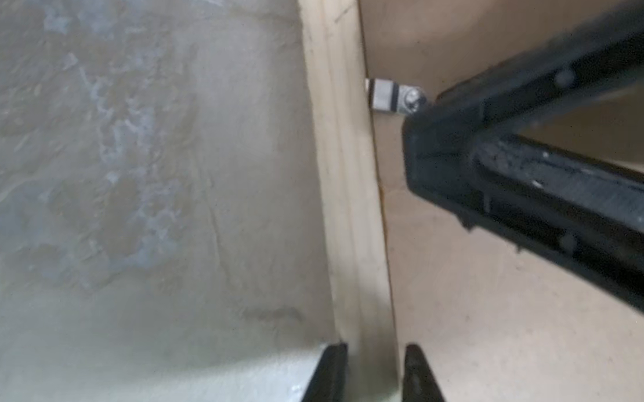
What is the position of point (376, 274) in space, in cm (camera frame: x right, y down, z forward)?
(1.4, 1.7, 10.2)

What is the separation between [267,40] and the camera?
4.32 inches

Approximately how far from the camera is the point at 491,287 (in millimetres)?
121

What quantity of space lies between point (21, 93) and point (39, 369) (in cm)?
6.9

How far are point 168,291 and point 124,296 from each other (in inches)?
0.45

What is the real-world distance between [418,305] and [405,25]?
80 mm

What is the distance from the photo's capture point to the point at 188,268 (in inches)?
4.69

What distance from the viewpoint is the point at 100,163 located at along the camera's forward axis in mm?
115

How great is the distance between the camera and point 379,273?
0.334 feet

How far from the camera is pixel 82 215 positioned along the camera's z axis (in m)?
0.12

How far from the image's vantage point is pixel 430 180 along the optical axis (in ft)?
0.27

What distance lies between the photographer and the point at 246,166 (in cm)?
11.5

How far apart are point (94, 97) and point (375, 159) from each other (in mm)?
77

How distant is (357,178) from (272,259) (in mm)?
37

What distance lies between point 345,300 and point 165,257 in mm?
52

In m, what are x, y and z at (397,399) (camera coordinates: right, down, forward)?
(0.020, 0.046, 0.104)

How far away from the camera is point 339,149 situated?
98mm

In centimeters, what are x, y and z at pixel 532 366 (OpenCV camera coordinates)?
(6.8, 4.9, 12.5)
